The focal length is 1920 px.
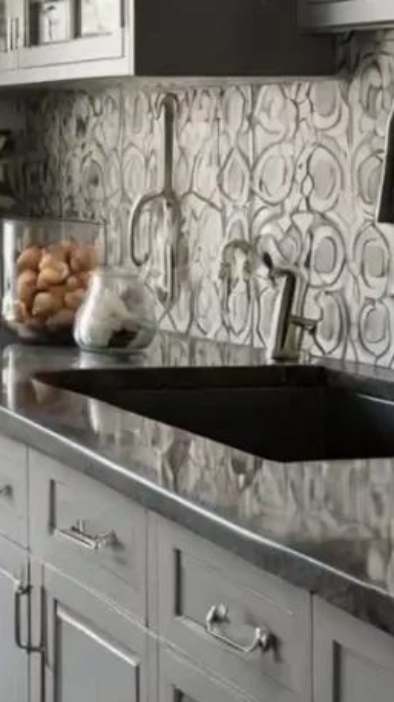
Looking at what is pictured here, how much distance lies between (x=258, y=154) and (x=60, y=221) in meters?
0.52

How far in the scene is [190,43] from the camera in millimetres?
3029

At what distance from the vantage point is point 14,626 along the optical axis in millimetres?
2829

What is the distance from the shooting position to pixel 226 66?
9.89 ft

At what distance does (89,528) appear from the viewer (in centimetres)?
250

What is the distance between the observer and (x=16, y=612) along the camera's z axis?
111 inches

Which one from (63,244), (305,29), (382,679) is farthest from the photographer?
(63,244)

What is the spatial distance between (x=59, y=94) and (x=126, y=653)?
83.1 inches

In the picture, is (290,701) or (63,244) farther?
(63,244)

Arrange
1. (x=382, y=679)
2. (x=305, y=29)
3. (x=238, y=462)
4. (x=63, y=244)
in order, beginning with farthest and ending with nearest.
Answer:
(x=63, y=244) → (x=305, y=29) → (x=238, y=462) → (x=382, y=679)

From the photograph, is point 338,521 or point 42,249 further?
point 42,249

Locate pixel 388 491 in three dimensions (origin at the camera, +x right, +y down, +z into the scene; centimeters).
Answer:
(21, 15, 208)

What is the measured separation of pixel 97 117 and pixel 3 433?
4.53 feet

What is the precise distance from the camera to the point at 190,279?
366 centimetres

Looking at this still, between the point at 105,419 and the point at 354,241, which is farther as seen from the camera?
the point at 354,241

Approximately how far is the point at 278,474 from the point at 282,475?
0.01 m

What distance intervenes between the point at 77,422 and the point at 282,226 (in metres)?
0.84

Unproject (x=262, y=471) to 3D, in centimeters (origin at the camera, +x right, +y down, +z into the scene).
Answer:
(8, 14, 222)

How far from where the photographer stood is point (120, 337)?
3362 mm

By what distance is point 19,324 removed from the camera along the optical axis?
143 inches

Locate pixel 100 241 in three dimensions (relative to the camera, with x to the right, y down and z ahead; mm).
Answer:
(-197, -224, 3924)

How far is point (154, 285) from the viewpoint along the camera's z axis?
3.80m

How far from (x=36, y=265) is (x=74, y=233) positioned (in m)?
0.12
